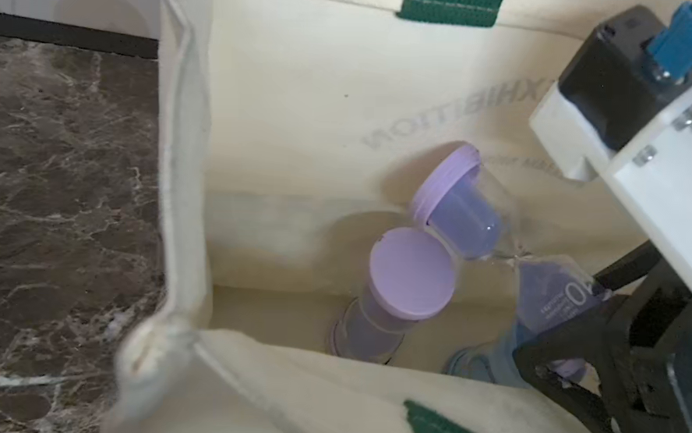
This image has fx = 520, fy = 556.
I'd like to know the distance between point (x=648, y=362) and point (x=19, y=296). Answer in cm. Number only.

29.9

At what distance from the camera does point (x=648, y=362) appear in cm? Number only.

13.8

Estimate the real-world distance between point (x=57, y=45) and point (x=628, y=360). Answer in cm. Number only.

38.8

